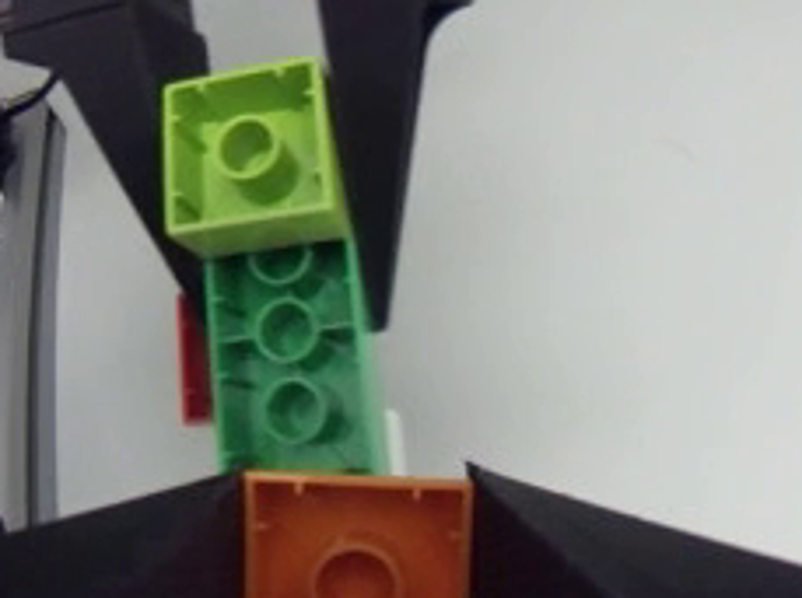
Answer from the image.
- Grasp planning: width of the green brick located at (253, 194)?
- Roughly 3.1 cm
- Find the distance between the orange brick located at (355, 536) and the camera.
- Roughly 10.7 cm
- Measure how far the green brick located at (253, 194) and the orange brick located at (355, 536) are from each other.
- Roughly 6.9 cm
